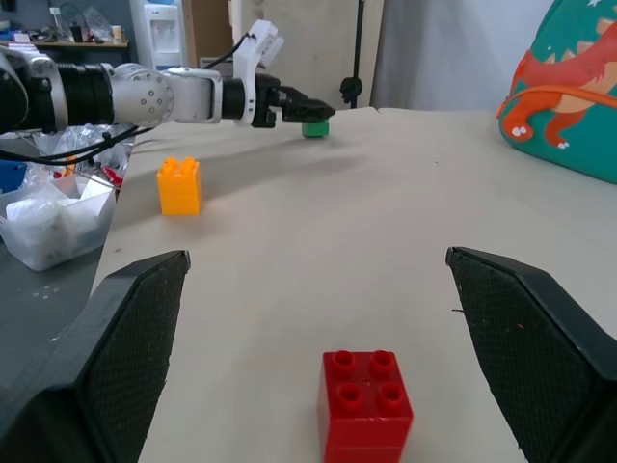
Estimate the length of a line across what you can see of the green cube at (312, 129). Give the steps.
True size ≈ 3.7 cm
Edges: (302, 130), (329, 128)
Size in the image = √((329 - 302)² + (130 - 128)²) = 27 px
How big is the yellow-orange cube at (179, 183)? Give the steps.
True size ≈ 4.6 cm
Edges: (179, 162), (179, 214)
Size in the image = 214 - 162 = 52 px
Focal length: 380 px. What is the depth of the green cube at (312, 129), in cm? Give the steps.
Distance = focal length × true size / size in the image = 380 × 3.7 / 27 = 52.1 cm
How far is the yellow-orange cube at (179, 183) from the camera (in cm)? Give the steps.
Distance = focal length × true size / size in the image = 380 × 4.6 / 52 = 33.6 cm
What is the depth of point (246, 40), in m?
0.41
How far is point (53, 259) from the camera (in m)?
1.24
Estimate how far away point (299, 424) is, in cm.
17.7
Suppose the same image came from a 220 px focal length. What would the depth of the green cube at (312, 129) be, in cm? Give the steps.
Distance = focal length × true size / size in the image = 220 × 3.7 / 27 = 30.1 cm
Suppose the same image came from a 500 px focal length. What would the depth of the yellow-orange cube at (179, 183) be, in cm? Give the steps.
Distance = focal length × true size / size in the image = 500 × 4.6 / 52 = 44.2 cm
